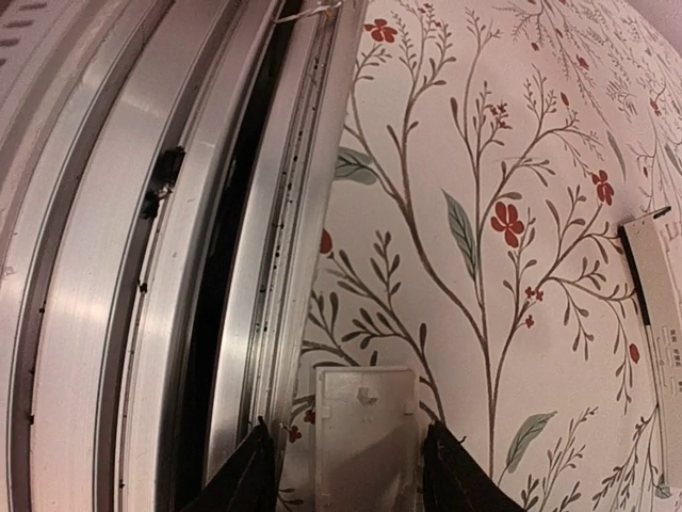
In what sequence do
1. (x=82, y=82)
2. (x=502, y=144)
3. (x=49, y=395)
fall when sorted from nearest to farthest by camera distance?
(x=49, y=395) < (x=82, y=82) < (x=502, y=144)

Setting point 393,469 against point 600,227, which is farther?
point 600,227

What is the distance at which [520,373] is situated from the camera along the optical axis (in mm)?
108

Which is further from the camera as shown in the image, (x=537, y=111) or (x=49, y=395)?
(x=537, y=111)

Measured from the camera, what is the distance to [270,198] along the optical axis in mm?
103

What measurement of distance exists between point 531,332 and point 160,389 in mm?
117

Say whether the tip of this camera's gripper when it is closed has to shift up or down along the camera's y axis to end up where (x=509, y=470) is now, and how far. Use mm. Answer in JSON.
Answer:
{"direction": "down", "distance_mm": 21}

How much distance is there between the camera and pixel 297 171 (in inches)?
4.17

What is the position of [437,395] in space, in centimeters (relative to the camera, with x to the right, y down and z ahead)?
(2.8, 4.2, 9.9)

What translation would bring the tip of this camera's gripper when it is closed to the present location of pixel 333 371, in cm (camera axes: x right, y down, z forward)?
(-0.4, -2.1, 0.0)

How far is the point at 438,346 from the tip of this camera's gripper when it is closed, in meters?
0.038

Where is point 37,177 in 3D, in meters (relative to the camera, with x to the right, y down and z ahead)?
(-0.092, -0.023, 0.081)

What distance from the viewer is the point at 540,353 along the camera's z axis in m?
0.112

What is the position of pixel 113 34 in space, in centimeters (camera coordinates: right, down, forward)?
(-8.4, -8.0, 9.8)

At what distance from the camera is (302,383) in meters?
0.091

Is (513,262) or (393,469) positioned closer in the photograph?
(393,469)

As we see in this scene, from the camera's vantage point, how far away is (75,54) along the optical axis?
92mm

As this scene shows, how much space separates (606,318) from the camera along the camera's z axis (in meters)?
0.126

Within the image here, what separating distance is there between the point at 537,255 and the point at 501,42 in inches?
4.48

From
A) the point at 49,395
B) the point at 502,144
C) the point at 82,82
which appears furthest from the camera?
the point at 502,144

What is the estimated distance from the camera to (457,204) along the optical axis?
0.117 meters

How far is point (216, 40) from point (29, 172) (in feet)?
0.256

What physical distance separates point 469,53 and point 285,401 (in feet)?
0.516

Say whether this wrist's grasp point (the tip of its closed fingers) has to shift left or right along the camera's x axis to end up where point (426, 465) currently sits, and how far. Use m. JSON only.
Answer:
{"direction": "right", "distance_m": 0.022}

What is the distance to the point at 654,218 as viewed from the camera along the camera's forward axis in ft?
0.395

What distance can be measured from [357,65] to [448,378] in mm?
111
